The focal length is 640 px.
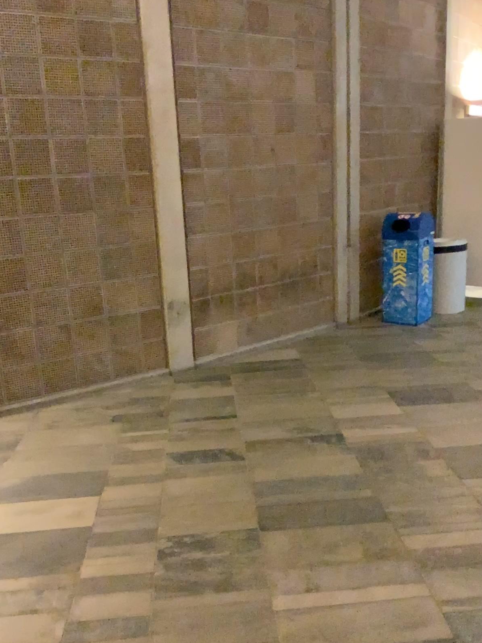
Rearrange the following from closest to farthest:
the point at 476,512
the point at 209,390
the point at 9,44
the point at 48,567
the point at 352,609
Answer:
the point at 352,609
the point at 48,567
the point at 476,512
the point at 9,44
the point at 209,390

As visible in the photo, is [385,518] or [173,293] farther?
[173,293]

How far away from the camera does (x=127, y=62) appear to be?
4488mm

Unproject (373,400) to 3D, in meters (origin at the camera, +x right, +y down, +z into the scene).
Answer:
(0.89, 0.53, 4.33)

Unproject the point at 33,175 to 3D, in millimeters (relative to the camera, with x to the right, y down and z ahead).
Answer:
(-1374, -968, 4274)

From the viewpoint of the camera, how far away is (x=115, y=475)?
11.4 ft

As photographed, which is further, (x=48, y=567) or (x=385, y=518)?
(x=385, y=518)

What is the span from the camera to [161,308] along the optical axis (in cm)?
494

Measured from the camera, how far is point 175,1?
4640 mm

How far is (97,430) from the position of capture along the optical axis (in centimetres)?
408

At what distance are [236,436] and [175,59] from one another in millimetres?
2778

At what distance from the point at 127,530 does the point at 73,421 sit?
4.76ft

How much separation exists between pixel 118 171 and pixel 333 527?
2.93 m

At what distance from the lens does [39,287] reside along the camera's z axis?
444 cm

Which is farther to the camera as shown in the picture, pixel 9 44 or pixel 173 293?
pixel 173 293

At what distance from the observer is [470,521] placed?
9.36 feet

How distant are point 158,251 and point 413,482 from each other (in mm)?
2552

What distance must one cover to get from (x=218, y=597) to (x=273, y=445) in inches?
52.9

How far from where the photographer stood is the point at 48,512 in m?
3.14

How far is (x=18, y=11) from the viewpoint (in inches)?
159

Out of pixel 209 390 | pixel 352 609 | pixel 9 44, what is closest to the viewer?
pixel 352 609

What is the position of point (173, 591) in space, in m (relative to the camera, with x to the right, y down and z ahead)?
(-0.26, 1.05, 2.52)

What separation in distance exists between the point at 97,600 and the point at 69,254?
104 inches
